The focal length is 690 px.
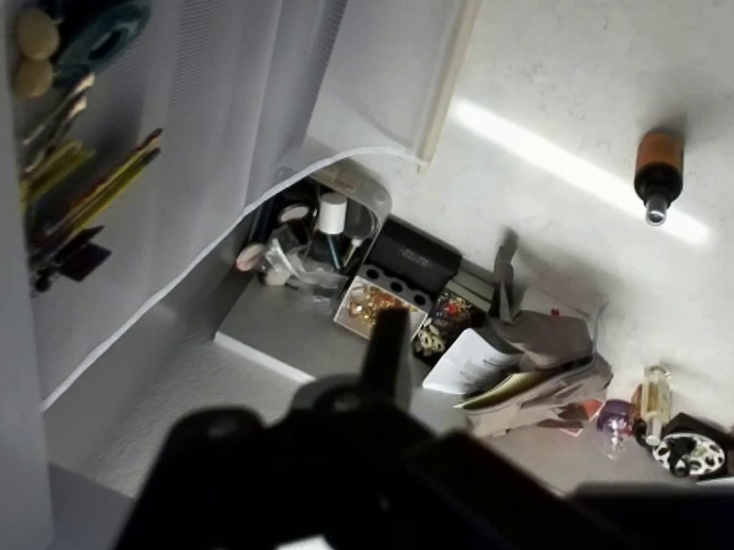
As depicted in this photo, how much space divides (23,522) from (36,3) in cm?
26.6

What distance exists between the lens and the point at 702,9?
1.968 ft

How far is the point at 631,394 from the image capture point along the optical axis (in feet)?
3.22

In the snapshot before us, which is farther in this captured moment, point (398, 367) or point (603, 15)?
point (603, 15)

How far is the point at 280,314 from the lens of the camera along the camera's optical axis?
0.99 meters

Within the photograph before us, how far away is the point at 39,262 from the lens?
1.176ft

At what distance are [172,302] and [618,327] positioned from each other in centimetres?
55.8

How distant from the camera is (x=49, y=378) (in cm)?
44.2

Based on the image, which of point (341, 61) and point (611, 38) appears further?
point (341, 61)

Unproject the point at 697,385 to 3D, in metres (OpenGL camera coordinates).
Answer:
(0.462, -0.156, -0.924)

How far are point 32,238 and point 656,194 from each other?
517mm

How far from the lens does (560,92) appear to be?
710 mm

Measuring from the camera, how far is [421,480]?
0.09 metres

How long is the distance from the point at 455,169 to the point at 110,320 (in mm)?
461

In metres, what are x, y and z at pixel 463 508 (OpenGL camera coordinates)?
(0.012, -0.028, -0.084)

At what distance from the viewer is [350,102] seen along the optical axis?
2.682 feet

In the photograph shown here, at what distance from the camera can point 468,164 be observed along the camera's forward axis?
815mm

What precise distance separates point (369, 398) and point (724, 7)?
632 mm

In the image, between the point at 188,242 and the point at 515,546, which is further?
the point at 188,242

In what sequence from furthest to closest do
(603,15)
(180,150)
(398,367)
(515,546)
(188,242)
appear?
(603,15), (188,242), (180,150), (398,367), (515,546)

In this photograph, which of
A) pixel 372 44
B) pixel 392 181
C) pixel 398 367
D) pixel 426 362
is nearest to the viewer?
pixel 398 367

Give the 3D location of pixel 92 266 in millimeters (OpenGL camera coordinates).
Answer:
(-143, 5, -391)

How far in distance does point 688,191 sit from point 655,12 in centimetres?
20.9
